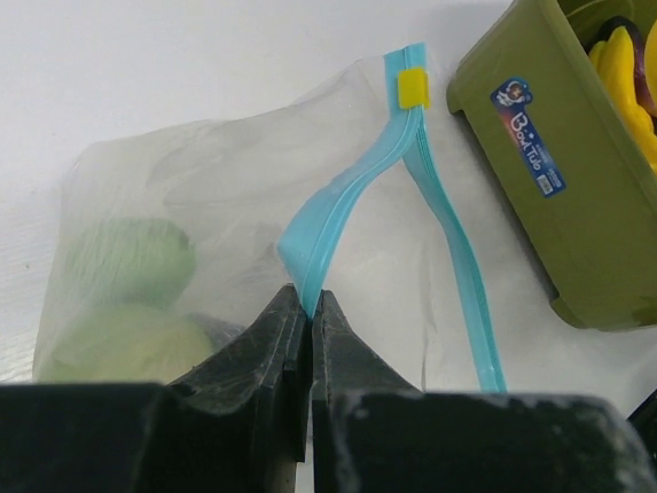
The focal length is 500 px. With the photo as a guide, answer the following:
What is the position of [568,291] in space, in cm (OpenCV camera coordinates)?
(22.1, 4.2, 45.8)

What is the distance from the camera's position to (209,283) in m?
0.378

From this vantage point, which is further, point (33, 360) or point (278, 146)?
point (278, 146)

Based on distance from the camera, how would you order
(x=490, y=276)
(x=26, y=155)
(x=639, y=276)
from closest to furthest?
1. (x=26, y=155)
2. (x=639, y=276)
3. (x=490, y=276)

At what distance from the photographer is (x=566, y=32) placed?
38.0 cm

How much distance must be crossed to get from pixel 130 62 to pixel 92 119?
0.067 m

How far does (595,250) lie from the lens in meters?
0.419

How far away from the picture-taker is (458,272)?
1.476 feet

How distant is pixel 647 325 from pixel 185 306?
383mm

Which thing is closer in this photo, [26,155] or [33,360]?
[33,360]

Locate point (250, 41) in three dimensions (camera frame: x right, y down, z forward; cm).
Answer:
(-7.6, -19.9, 47.9)

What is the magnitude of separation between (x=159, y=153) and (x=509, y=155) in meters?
0.311

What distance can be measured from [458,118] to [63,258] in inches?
15.57

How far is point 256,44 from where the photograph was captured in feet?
1.576

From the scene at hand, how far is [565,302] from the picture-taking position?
1.520 ft

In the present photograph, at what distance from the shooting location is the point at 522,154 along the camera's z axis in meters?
0.449

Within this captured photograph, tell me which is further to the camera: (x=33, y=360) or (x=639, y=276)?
(x=639, y=276)

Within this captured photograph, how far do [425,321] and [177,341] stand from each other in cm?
20.8

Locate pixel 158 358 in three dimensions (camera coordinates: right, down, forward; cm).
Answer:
(-11.3, 7.5, 33.2)

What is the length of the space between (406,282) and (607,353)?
0.240 meters

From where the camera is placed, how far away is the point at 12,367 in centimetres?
30.6

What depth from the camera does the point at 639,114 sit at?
1.742ft

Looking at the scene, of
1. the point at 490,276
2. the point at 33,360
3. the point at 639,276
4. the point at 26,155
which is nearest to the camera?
the point at 33,360
